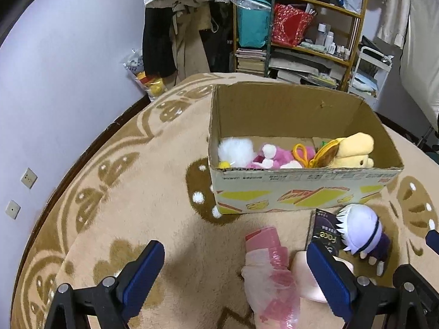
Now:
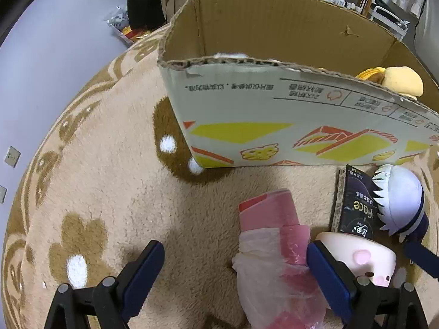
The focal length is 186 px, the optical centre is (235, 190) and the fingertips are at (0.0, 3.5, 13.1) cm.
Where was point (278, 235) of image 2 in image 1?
[268, 253]
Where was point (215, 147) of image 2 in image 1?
[231, 203]
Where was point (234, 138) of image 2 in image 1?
[242, 198]
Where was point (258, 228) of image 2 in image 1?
[256, 249]
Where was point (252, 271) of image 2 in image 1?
[253, 275]
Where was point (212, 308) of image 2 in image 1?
[227, 303]
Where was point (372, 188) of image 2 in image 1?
[335, 222]
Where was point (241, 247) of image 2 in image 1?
[246, 262]
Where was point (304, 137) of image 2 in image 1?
[282, 196]
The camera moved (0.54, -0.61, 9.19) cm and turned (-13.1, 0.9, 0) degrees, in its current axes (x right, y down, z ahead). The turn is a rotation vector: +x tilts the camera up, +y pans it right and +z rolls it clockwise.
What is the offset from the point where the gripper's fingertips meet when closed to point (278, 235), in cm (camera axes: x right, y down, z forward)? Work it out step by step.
Match in image 1: (268, 253)
Lens distortion: too large to triangulate
Depth by eye ~ 11.1 cm
Right of the camera = (x - centre x) * depth / focal length = (278 - 235) * 11.1 / 186 = 2.6 cm
Down from the camera = (y - centre y) * depth / focal length = (235 - 190) * 11.1 / 186 = 2.7 cm
Offset = (right, down, depth) - fingertips = (2.6, 2.7, 11.1) - (0.0, 3.5, 13.1) = (2.6, -0.8, -2.0) cm
If I closed now, would that point be between the fingertips? maybe
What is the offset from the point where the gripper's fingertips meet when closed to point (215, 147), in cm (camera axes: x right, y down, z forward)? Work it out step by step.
Match in image 1: (231, 203)
Lens distortion: small
With the camera's turn undone = (231, 203) rotated by (13.1, -0.9, 0) degrees = (228, 160)
Parallax in x = 228 - 215 = 13 px
Pixels from centre = 228 - 235 = -7 px
Depth = (focal length * move right - pixels from centre * move ahead) / parallax = (186 * 0.54 - (-7) * 9.19) / 13 = (100.44 - (-64.33)) / 13 = 164.77 / 13 = 12.7 cm
Right of the camera = (x - centre x) * depth / focal length = (215 - 235) * 12.7 / 186 = -1.4 cm
Down from the camera = (y - centre y) * depth / focal length = (147 - 190) * 12.7 / 186 = -2.9 cm
Offset = (right, down, depth) - fingertips = (-1.4, -2.9, 12.7) - (0.0, 3.5, 13.1) = (-1.4, -6.4, -0.4) cm
If I closed now, would that point be between the fingertips? no
